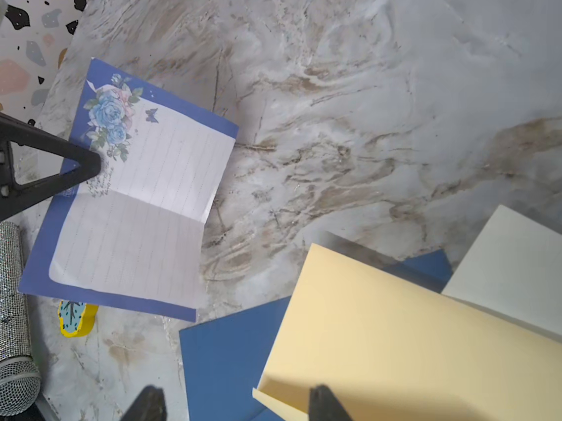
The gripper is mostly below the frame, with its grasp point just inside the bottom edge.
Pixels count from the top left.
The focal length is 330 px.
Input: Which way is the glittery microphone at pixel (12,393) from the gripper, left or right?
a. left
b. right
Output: a
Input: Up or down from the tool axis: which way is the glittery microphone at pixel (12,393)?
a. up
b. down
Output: b
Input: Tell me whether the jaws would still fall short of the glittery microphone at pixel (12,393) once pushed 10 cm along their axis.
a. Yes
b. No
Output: a
